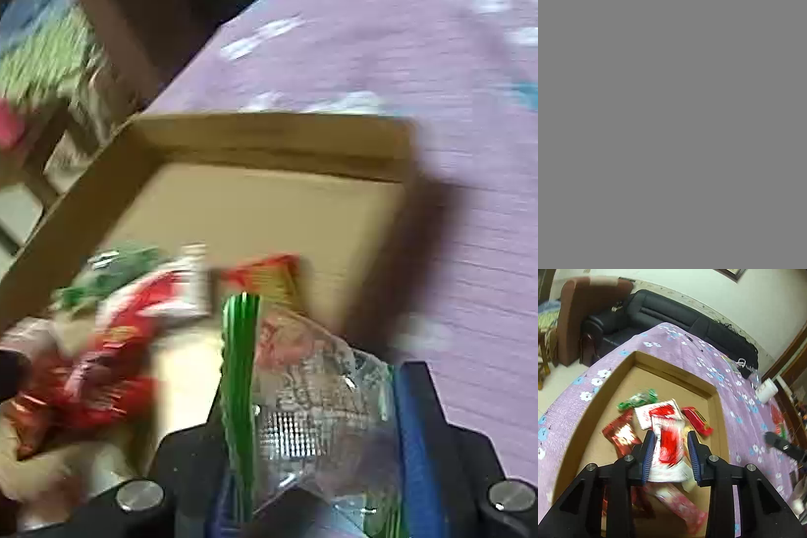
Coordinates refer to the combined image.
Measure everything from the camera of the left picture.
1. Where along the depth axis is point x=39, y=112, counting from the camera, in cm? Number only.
139.9
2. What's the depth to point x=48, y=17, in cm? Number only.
208.6
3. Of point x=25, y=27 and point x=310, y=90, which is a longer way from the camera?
point x=25, y=27
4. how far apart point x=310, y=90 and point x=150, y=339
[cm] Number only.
18.5
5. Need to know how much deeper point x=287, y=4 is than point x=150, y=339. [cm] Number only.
16.8
